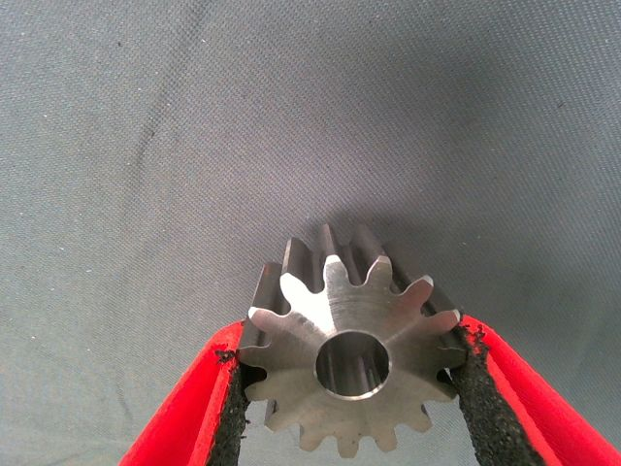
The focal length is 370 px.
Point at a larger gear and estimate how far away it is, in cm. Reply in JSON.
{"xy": [352, 358], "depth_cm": 8.6}
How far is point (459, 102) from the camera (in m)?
0.11
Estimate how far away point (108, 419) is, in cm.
17.2
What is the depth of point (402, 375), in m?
0.08
